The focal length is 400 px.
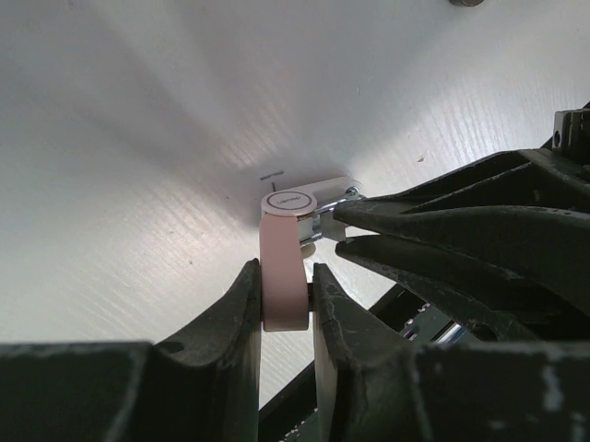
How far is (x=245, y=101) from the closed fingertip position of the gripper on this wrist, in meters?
0.078

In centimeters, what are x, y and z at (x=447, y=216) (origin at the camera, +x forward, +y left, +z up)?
(12.8, -4.9, 0.1)

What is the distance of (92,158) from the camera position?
0.157 m

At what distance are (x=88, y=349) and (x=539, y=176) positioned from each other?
0.140 metres

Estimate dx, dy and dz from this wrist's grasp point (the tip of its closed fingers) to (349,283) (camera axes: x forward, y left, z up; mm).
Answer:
(104, -37, -21)

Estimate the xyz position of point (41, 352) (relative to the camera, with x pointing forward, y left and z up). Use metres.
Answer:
(0.034, 0.022, -0.011)

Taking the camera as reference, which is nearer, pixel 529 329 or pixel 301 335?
pixel 301 335

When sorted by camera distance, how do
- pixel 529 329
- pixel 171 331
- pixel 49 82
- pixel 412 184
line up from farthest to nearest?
1. pixel 412 184
2. pixel 171 331
3. pixel 49 82
4. pixel 529 329

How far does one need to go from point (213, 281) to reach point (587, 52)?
0.927 ft

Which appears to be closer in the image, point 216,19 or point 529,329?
point 529,329

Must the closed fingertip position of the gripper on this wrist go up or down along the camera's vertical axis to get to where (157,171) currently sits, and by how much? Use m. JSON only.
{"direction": "up", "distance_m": 0.040}

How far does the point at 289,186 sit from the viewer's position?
20.3 cm

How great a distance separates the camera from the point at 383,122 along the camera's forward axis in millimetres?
213

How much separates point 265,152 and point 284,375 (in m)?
0.132

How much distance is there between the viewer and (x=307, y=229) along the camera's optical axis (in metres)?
0.171

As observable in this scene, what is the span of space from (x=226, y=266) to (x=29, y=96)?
0.112m

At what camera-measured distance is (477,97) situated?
235mm

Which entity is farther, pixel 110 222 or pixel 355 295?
pixel 355 295

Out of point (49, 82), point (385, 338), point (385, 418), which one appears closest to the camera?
point (385, 418)

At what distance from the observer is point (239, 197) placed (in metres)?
0.193

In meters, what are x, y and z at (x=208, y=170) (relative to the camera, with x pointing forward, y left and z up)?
(0.181, 0.039, 0.023)

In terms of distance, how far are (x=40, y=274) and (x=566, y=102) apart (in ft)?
1.093

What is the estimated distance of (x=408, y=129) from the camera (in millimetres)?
222

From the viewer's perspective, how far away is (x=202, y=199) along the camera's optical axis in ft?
0.608

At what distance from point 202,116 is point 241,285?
8.8cm

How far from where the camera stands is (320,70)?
0.606 ft

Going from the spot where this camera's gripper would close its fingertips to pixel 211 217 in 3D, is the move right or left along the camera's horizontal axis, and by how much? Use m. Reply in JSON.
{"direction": "left", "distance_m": 0.038}
